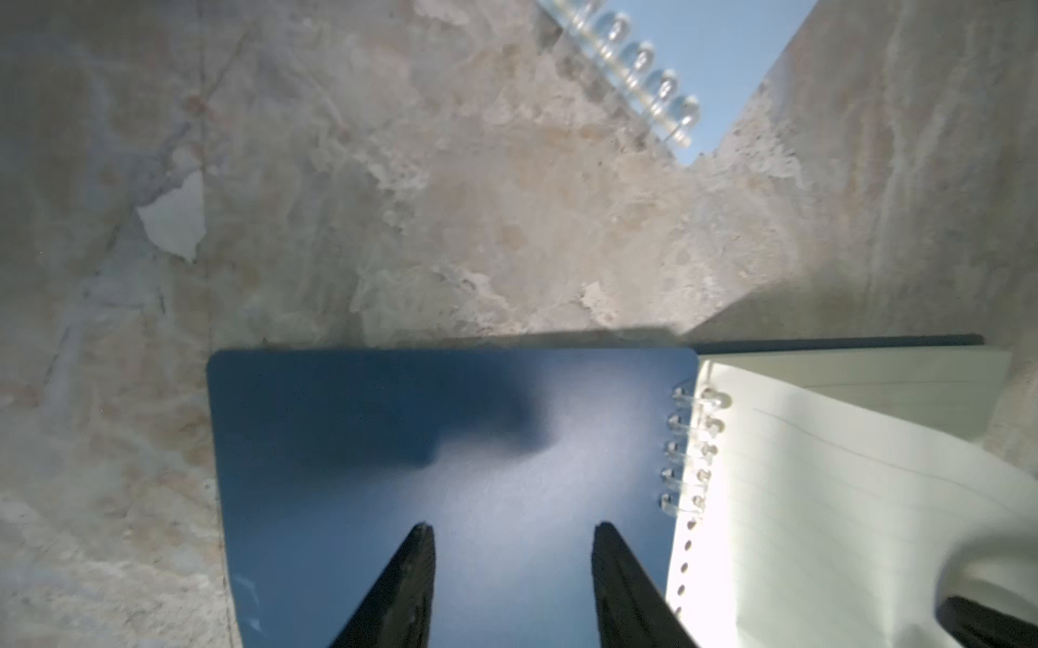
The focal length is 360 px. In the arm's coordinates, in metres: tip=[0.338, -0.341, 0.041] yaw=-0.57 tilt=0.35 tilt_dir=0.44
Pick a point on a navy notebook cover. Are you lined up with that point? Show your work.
Navy notebook cover: pixel (503, 446)
Spot straight below the gripper: (496, 467)
Gap right in the image: about 0.002 m
Gap up in the image: about 0.007 m
Image right, in the arm's axes = (cos(yaw), sin(yaw)) = (cos(-0.57), sin(-0.57)) = (0.842, -0.540)
Image up, in the arm's axes = (-sin(yaw), cos(yaw)) = (0.540, 0.842)
Move = gap right * image right + gap up * image up = 0.002 * (0.842, -0.540) + 0.007 * (0.540, 0.842) = (0.005, 0.005) m
New position = tip + move = (0.338, -0.341) + (0.005, 0.005) = (0.343, -0.336) m
Length of the move = sqrt(0.005^2 + 0.005^2) = 0.007 m
Lined up (within 0.02 m)? 0.007 < 0.02, so yes
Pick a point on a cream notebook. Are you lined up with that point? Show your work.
Cream notebook: pixel (841, 507)
Spot straight below the gripper: (496, 467)
Gap right in the image: about 0.113 m
Gap up in the image: about -0.011 m
Image right, in the arm's axes = (cos(yaw), sin(yaw)) = (cos(-0.57), sin(-0.57)) = (0.842, -0.540)
Image up, in the arm's axes = (-sin(yaw), cos(yaw)) = (0.540, 0.842)
Move = gap right * image right + gap up * image up = 0.113 * (0.842, -0.540) + (-0.011) * (0.540, 0.842) = (0.089, -0.070) m
New position = tip + move = (0.338, -0.341) + (0.089, -0.070) = (0.427, -0.411) m
Length of the move = sqrt(0.089^2 + (-0.070)^2) = 0.113 m
Lined up (within 0.02 m)? 0.113 >= 0.02, so no
